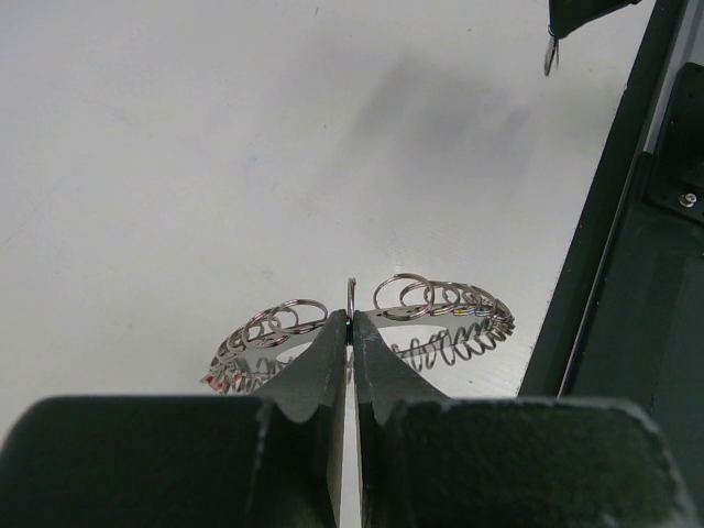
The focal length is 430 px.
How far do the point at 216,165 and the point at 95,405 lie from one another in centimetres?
39.9

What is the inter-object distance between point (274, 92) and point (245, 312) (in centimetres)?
23.0

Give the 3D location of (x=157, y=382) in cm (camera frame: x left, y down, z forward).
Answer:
(15.2, 8.6, 33.1)

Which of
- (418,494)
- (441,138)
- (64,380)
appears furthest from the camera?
(441,138)

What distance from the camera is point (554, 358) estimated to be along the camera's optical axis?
35.8 centimetres

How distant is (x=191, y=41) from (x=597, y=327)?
489mm

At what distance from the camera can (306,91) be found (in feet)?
1.439

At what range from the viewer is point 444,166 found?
414 millimetres

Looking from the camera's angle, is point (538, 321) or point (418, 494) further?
point (538, 321)

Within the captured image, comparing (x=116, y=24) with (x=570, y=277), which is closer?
(x=570, y=277)

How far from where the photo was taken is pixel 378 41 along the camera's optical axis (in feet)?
1.536

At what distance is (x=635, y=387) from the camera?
347 millimetres

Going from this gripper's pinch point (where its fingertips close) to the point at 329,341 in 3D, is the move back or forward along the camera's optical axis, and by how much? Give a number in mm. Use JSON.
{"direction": "back", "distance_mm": 35}

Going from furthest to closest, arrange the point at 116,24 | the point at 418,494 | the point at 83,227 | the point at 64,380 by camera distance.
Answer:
1. the point at 116,24
2. the point at 83,227
3. the point at 64,380
4. the point at 418,494

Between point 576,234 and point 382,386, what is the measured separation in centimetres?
37.8

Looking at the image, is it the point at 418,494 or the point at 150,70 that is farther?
the point at 150,70

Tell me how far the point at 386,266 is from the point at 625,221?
23.3cm

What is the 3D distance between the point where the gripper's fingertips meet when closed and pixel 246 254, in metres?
0.243

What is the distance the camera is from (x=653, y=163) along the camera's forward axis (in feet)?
1.386

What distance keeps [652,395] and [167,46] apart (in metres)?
0.564

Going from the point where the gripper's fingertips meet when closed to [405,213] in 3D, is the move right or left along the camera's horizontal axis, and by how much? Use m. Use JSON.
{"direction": "right", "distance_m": 0.048}

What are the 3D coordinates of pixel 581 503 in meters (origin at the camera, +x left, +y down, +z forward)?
(-0.015, 0.016, 0.029)

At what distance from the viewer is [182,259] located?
1.208ft

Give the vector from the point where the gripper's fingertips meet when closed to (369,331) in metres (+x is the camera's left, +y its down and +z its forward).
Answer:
(-0.006, 0.000, -0.027)

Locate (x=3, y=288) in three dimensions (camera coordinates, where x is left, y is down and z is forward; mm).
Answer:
(289, 15, 351)

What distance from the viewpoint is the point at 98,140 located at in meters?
0.407

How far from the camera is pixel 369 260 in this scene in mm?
376
